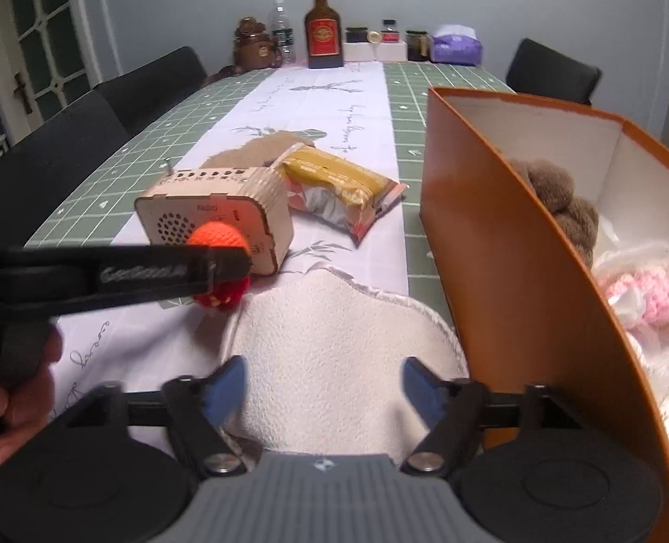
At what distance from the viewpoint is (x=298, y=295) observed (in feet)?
0.66

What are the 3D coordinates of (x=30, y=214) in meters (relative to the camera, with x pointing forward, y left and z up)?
(0.365, 0.453, 0.089)

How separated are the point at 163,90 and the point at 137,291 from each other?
825 millimetres

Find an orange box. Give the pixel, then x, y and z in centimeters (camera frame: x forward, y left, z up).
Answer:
[516, 263], at (13.2, -7.6, 0.4)

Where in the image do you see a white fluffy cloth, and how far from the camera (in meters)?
[345,343], 0.193 meters

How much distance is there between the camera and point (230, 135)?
0.49 meters

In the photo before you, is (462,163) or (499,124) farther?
(499,124)

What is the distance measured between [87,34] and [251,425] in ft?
4.88

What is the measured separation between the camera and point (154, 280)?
0.340ft

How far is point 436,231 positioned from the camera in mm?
254

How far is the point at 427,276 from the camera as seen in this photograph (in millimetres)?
251

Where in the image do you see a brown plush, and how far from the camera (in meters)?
(567, 208), 0.141 meters

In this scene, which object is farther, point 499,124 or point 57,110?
point 57,110

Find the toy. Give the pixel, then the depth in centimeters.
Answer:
(217, 236), 19.8 centimeters

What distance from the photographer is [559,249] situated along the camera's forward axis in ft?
0.32

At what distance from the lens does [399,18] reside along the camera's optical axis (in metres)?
0.83

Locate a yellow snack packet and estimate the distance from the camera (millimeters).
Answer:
(340, 185), 279 millimeters

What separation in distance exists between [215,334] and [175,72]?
0.84 m

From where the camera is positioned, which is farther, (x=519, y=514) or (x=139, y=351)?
(x=139, y=351)

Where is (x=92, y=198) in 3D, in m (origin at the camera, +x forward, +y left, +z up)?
(0.395, 0.340, 0.105)

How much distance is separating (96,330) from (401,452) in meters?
0.24

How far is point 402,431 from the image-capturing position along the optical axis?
0.17 metres
